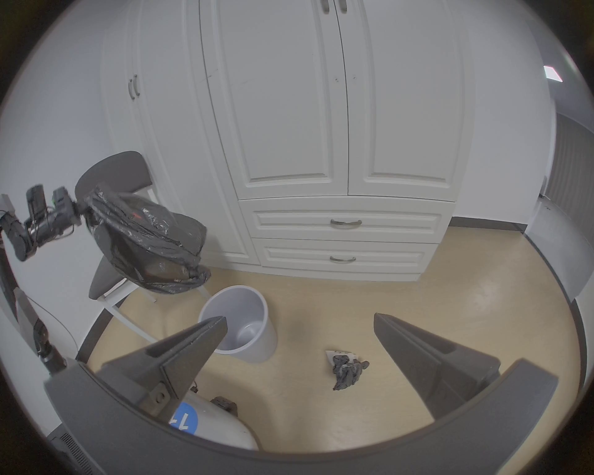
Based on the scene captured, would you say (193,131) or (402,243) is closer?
(193,131)

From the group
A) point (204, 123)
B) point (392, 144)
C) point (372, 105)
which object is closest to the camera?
point (372, 105)

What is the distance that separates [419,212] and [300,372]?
696 millimetres

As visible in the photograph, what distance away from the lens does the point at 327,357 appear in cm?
50.2

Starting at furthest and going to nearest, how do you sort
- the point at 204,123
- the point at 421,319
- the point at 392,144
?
the point at 421,319 > the point at 204,123 > the point at 392,144

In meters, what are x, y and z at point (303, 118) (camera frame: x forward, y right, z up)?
(0.377, 0.019, 0.329)

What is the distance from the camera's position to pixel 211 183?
55.8cm

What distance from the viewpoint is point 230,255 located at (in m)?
0.816

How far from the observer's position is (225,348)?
46.3 centimetres

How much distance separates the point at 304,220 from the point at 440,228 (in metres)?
0.521

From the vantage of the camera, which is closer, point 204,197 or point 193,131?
point 193,131

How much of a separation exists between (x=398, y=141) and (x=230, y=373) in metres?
0.953

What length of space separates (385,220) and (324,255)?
0.285 meters

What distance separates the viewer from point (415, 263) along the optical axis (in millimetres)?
605

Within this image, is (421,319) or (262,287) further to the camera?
(262,287)

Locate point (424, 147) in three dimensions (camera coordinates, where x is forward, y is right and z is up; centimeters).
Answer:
(34.3, 36.7, 26.0)

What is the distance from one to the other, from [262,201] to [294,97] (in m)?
0.350

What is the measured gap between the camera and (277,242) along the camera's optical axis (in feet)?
2.245

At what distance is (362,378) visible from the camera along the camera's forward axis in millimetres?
420

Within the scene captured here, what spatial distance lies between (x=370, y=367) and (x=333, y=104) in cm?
83.3

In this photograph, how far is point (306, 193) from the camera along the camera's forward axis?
0.519 meters

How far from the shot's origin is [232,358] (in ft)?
1.701

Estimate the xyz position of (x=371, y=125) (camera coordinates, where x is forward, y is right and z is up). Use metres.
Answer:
(0.351, 0.201, 0.305)
